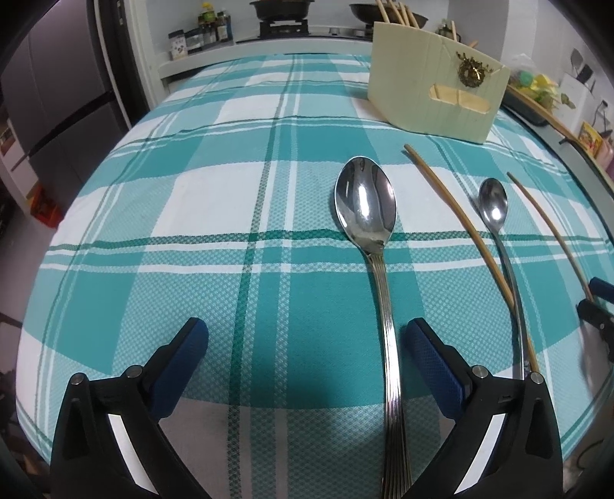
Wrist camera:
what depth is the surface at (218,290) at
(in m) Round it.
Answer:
I'd say 0.12 m.
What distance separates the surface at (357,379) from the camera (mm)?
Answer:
Approximately 95 mm.
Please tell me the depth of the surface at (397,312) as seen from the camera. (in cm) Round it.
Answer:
Depth: 11 cm.
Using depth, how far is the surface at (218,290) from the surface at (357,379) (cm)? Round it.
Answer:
They're about 8 cm apart.
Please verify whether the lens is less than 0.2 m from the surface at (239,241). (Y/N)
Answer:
Y
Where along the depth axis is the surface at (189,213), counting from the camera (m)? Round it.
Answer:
Looks like 0.15 m.
